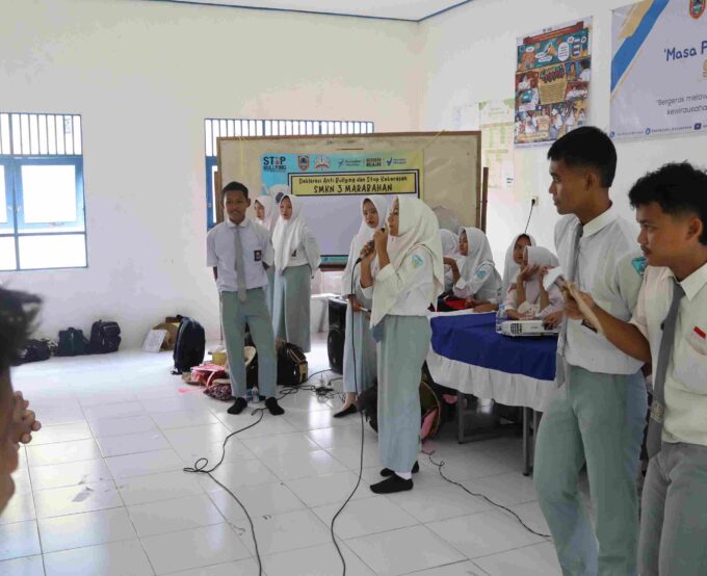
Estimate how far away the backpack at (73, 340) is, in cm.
771.9
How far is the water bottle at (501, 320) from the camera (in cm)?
432.8
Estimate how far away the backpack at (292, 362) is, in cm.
632.8
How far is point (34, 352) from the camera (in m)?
7.461
